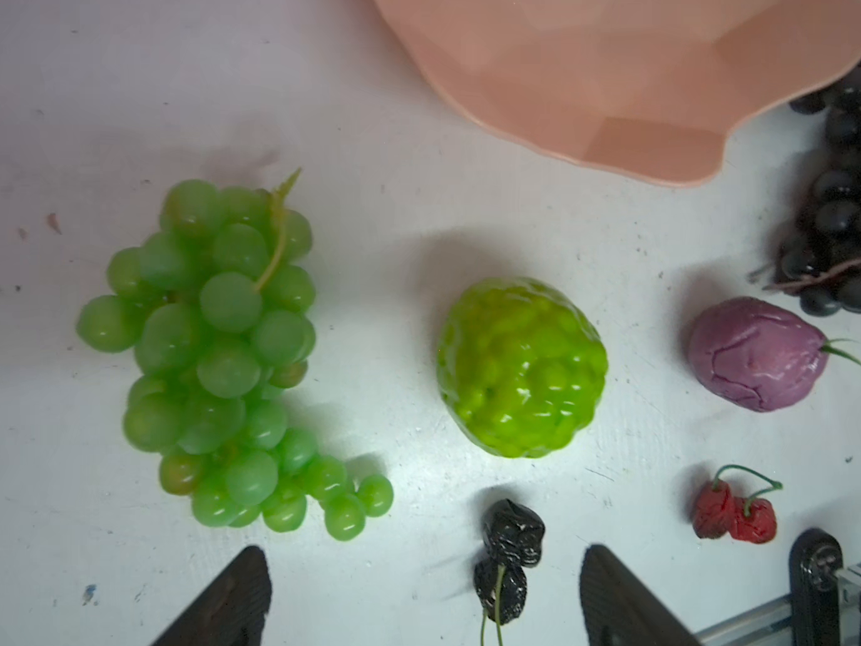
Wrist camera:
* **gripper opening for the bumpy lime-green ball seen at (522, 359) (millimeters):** 69
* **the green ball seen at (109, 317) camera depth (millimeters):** 140
